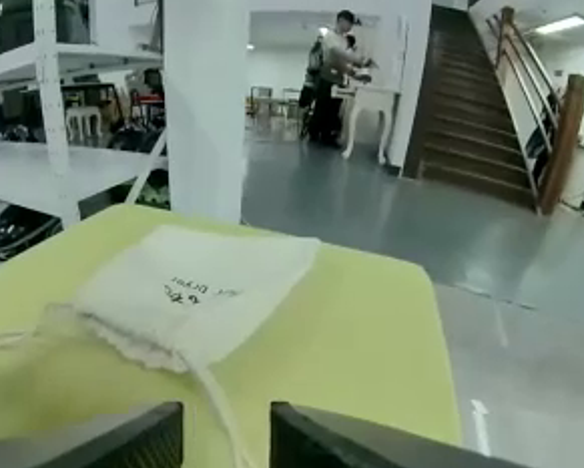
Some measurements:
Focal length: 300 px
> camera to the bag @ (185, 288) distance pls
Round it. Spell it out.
thirty-five centimetres
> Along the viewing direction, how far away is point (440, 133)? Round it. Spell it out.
three hundred five centimetres
